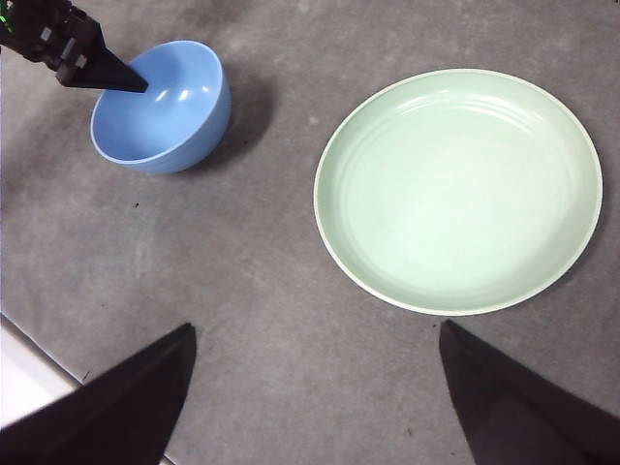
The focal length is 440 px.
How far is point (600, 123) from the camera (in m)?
0.332
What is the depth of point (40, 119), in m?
0.513
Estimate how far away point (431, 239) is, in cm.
32.9
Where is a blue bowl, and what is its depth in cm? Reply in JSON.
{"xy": [162, 130], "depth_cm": 43.7}
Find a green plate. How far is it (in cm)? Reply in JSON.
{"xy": [459, 181], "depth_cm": 34.1}
